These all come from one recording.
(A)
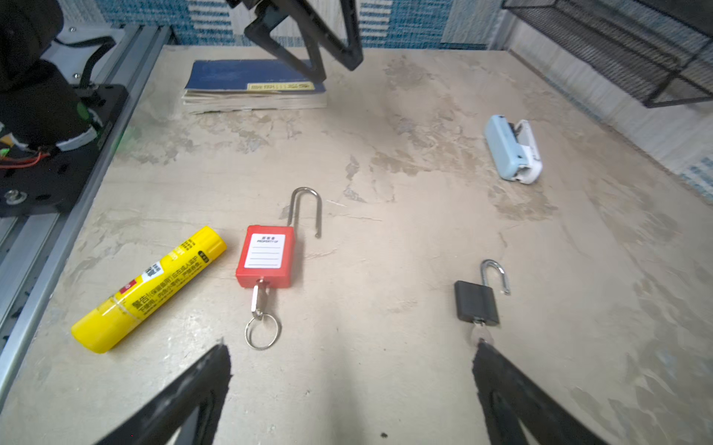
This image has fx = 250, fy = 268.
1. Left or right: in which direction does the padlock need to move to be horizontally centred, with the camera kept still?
left
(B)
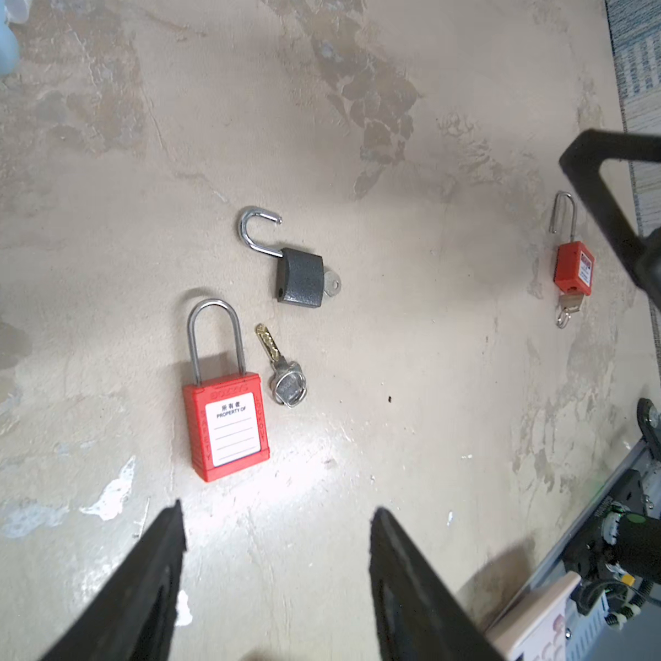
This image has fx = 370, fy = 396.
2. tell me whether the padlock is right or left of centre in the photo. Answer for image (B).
left
